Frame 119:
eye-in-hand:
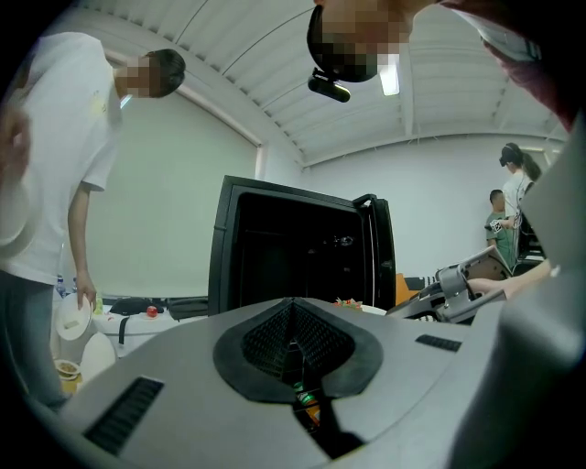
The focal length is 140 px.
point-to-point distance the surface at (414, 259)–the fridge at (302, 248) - 70 inches
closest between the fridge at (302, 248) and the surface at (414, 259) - the fridge at (302, 248)
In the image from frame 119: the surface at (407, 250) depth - 59 inches
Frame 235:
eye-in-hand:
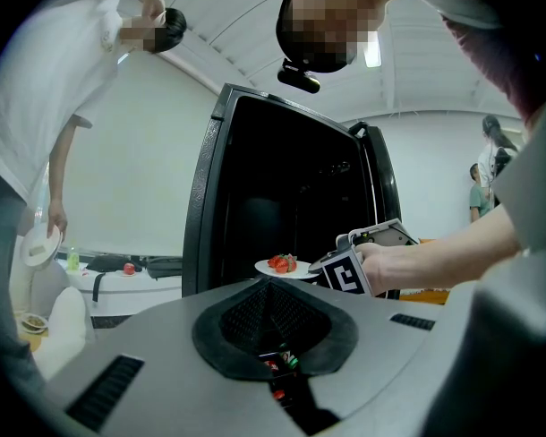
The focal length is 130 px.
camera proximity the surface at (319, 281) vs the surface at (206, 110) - the surface at (319, 281)
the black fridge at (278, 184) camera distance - 21 inches
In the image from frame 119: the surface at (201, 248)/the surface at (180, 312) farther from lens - the surface at (201, 248)
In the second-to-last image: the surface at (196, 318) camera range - 33 inches
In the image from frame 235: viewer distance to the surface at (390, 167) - 10 inches
